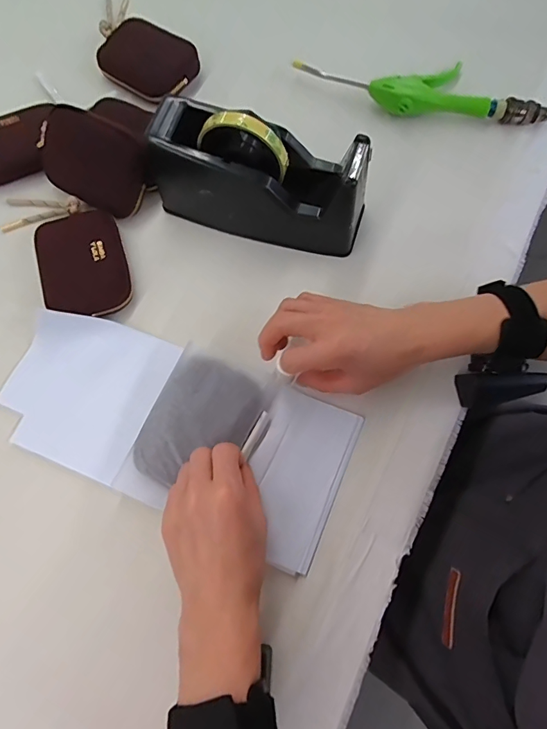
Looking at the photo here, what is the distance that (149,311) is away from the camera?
1.372ft

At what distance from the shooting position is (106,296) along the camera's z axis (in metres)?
0.41

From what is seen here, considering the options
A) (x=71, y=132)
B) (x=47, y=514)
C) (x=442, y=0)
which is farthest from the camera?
(x=442, y=0)

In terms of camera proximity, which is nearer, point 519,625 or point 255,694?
point 255,694

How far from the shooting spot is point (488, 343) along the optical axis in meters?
0.33

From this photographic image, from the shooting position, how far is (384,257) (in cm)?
42.3

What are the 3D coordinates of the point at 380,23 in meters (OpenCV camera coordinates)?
(0.186, -0.591, 0.740)

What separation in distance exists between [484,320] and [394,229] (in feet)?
0.49

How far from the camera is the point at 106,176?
0.43 meters

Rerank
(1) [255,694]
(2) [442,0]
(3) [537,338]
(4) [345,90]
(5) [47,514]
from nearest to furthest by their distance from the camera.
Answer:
(1) [255,694] → (3) [537,338] → (5) [47,514] → (4) [345,90] → (2) [442,0]

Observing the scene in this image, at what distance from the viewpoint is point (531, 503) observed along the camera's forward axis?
1.322 ft

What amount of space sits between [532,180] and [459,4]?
30.4 cm

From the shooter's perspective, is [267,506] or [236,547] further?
[267,506]

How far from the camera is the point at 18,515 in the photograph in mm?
372

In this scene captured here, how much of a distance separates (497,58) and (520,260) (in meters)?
0.41

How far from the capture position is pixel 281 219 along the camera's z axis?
399 mm

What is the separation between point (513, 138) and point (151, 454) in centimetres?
49.6

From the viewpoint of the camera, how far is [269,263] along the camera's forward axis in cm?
43.3

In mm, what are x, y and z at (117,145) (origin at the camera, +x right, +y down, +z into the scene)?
(-153, -214, 414)

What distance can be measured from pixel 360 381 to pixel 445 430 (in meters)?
0.10

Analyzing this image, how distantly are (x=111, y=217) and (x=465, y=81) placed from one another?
2.135 ft

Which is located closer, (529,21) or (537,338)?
(537,338)

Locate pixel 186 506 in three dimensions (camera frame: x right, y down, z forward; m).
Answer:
(-0.060, 0.098, 0.288)
